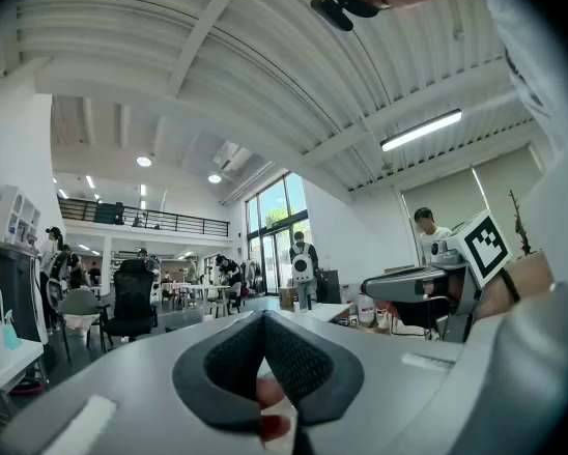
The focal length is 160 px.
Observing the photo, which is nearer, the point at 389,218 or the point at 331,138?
the point at 331,138

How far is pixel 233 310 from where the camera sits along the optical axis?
332.3 centimetres

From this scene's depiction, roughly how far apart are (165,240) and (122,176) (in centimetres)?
322.4

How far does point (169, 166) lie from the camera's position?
5571 mm

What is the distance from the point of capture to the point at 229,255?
23.902 ft

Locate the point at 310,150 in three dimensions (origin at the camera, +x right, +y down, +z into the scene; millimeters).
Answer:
(414, -1155, 2244)

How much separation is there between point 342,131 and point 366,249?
259.0 centimetres

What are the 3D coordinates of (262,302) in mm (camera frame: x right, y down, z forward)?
(-634, 2357, 4581)

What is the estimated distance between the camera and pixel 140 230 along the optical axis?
445.8 centimetres

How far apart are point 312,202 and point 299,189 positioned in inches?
40.19

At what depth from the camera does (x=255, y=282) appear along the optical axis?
568.1 centimetres

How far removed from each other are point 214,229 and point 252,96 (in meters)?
6.68

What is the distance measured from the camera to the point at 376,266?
320.9cm

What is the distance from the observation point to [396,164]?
2.78 m

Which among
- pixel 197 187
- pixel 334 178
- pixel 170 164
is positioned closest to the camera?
pixel 334 178

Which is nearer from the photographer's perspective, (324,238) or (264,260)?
(324,238)

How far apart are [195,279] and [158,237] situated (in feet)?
8.19

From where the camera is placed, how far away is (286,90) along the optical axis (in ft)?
4.29

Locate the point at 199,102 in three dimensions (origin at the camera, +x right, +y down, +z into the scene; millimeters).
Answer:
(-745, -1185, 1103)

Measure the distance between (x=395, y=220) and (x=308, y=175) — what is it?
7.240ft

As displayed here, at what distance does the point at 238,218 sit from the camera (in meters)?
7.14

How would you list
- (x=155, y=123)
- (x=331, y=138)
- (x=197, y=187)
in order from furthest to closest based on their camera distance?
(x=197, y=187)
(x=155, y=123)
(x=331, y=138)

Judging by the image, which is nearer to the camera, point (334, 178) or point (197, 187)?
point (334, 178)
